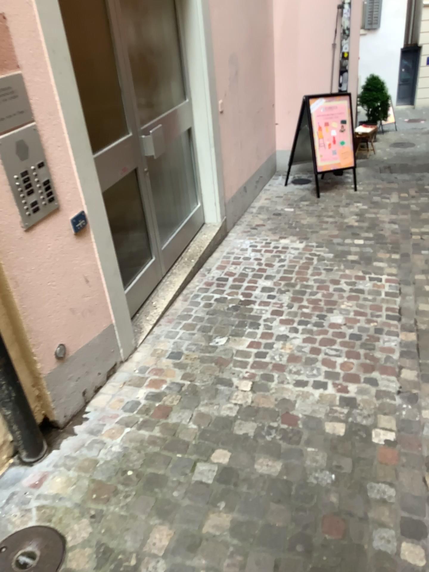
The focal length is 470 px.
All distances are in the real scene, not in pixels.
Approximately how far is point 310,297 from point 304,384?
1024 millimetres

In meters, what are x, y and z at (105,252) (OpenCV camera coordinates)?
(-0.56, -0.14, 2.44)

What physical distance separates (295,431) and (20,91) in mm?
1811

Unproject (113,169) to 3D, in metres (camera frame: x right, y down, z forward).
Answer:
(-0.57, -0.63, 2.70)

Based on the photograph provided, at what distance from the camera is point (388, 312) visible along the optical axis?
3.12 m

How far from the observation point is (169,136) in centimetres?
348

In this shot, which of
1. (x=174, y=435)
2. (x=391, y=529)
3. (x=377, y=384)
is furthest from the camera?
(x=377, y=384)

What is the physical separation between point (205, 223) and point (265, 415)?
2.38m

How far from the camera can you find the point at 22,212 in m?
1.84

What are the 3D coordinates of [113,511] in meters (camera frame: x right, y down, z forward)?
(-0.37, 0.87, 1.77)

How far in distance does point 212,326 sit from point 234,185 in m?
2.20

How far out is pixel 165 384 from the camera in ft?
8.34

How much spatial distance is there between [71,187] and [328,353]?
166 centimetres

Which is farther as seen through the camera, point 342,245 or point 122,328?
point 342,245

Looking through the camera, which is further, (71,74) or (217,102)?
(217,102)

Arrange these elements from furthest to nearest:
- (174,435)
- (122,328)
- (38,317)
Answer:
(122,328) > (174,435) > (38,317)

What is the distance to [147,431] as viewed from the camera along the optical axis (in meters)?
2.19

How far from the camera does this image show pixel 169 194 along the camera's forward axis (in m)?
3.73

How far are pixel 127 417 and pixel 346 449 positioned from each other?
1021 mm

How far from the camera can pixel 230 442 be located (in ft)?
6.88

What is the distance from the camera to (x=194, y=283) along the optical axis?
3.68 meters

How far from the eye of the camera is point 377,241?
430cm

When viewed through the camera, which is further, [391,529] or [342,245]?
[342,245]
